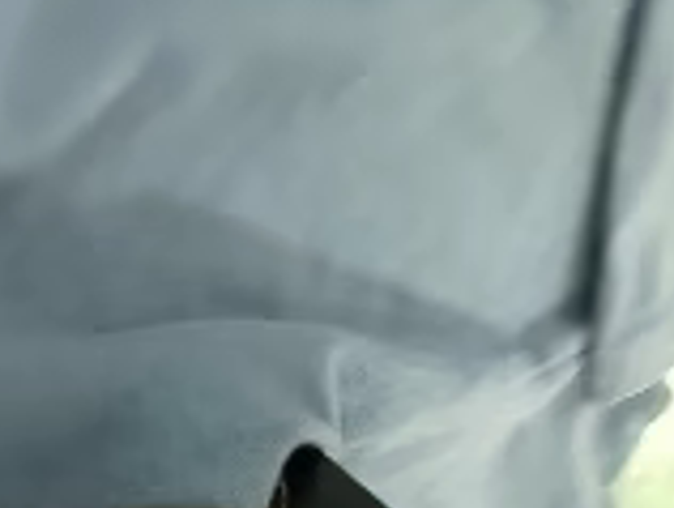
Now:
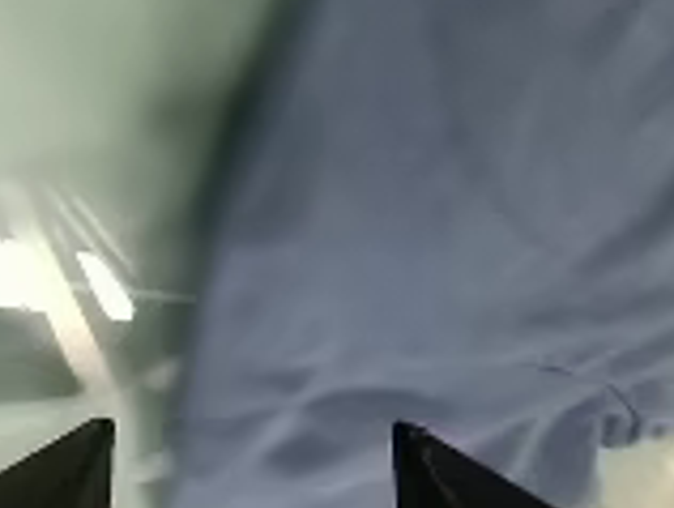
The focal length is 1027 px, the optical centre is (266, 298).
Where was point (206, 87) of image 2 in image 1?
out of view
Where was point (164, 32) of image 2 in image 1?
out of view
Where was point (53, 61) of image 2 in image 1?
out of view
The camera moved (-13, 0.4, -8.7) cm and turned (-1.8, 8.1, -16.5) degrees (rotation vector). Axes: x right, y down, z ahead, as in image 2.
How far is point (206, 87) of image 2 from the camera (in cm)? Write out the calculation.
Match in image 1: out of view, so can't triangulate
Estimated depth ≈ 14.9 cm
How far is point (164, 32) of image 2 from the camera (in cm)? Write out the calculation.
Match in image 1: out of view, so can't triangulate
Estimated depth ≈ 13.8 cm
